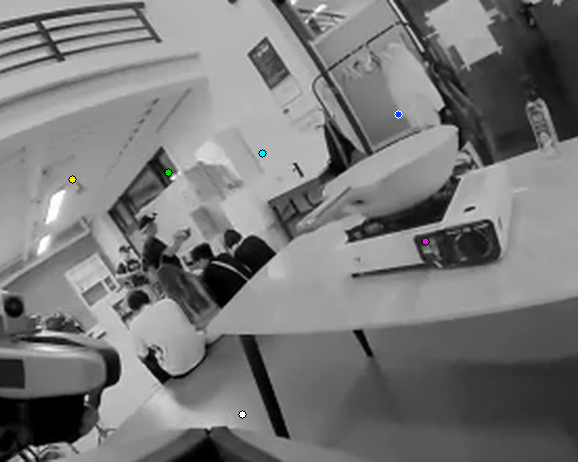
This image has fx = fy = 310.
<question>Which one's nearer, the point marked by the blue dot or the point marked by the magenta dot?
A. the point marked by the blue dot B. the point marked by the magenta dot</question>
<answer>B</answer>
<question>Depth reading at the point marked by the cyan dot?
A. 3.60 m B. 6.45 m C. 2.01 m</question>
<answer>A</answer>
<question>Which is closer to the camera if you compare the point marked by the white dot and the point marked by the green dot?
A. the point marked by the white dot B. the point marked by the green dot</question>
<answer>A</answer>
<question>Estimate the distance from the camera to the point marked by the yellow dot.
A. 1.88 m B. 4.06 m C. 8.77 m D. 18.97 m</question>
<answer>B</answer>
